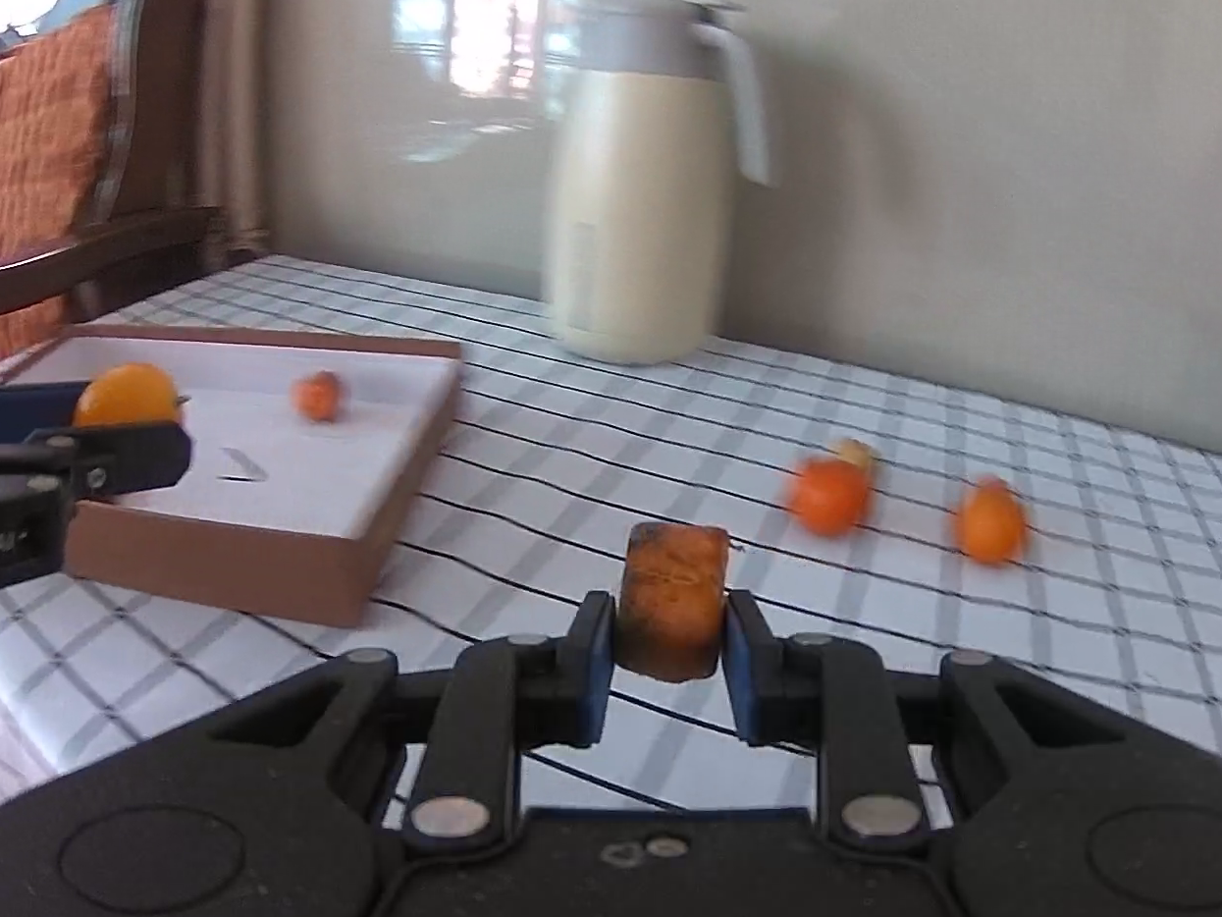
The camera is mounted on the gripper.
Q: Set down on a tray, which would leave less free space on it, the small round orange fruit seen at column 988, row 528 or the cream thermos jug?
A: The cream thermos jug.
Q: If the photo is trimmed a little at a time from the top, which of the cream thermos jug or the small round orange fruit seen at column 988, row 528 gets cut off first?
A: The cream thermos jug.
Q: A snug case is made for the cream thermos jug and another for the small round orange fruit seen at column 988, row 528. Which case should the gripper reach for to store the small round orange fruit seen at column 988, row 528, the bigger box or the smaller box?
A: The smaller box.
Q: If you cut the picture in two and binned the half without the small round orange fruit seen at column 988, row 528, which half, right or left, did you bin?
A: Left.
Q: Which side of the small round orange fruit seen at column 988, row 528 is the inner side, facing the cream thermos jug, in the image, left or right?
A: Left.
